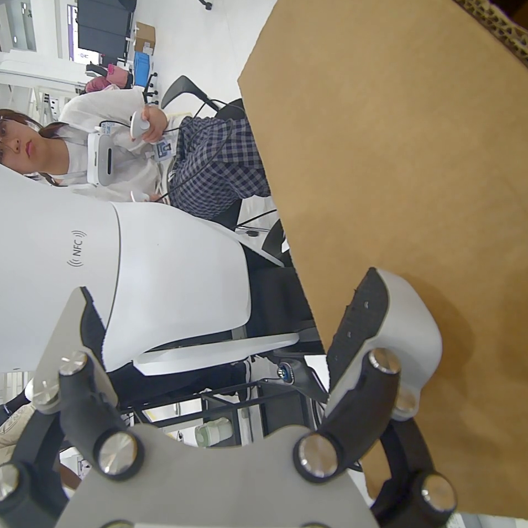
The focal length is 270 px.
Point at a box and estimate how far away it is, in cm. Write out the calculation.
Location: (143, 32)
Edges: (144, 53), (146, 24)
Apparent span = sqrt((146 - 144)^2 + (53 - 24)^2) = 29 px
True span ≈ 37.5 cm
Depth = focal length * true span / apparent span = 270 * 37.5 / 29 = 349.1 cm
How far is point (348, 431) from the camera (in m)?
0.062
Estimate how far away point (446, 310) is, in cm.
9.8
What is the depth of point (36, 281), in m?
0.230
